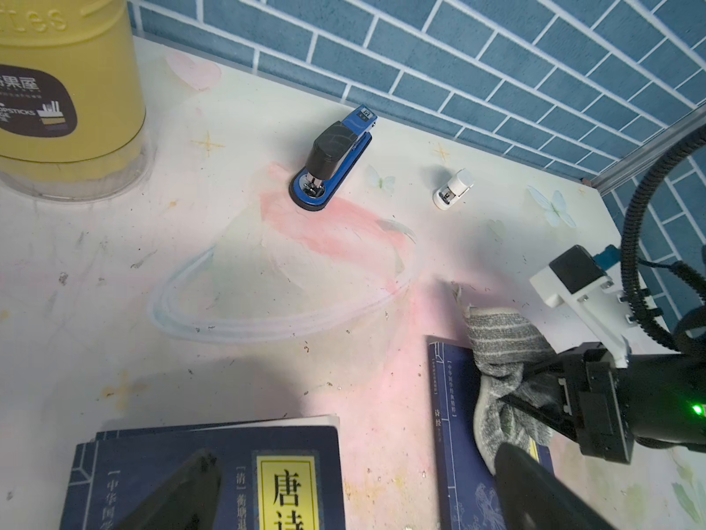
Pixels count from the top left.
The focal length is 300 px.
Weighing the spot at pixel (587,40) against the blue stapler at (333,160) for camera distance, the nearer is the blue stapler at (333,160).
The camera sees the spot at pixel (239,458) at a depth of 142 mm.
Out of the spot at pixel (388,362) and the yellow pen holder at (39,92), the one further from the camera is the spot at pixel (388,362).
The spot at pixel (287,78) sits 407 mm from the camera.
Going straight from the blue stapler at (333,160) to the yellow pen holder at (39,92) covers 181 mm.
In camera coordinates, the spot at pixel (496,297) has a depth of 367 mm.
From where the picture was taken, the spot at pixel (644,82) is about 478 mm away.
